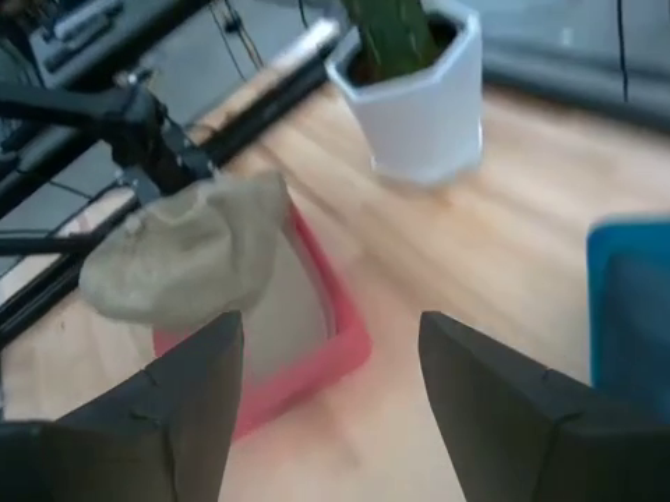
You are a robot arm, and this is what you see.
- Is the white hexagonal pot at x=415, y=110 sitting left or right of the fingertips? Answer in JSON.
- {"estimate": "right"}
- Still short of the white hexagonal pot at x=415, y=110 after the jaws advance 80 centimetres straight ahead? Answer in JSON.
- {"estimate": false}
